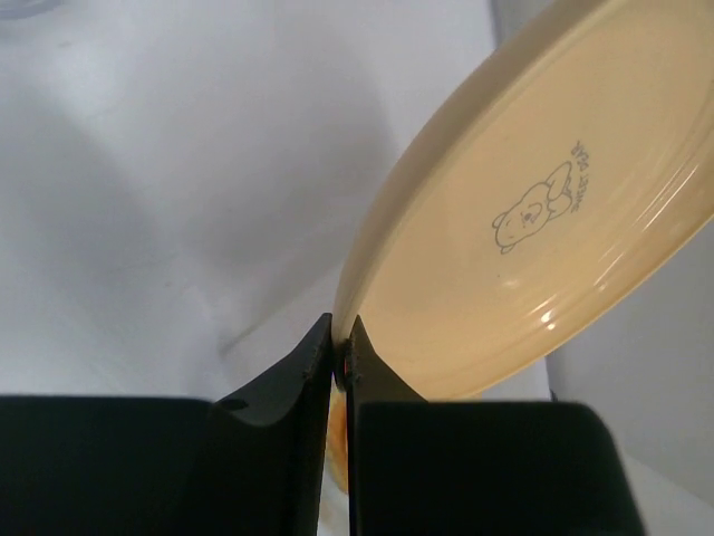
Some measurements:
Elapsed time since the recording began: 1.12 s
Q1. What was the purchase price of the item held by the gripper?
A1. The photo cannot show that.

Q2. Of pixel (560,264) and the plate at (536,212), which has the smaller depth? Answer in JSON.
A2. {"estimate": "plate at (536,212)"}

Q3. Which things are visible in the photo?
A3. A cream plate with a bear drawing, dark gripper jaws, a partly hidden orange object and a pale surface are visible.

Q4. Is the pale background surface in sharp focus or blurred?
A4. It is blurred.

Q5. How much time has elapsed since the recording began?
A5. 1.12 s

Q6. What is the depth value of pixel (407,59), in mm? Answer in JSON.
A6. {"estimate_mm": 395}

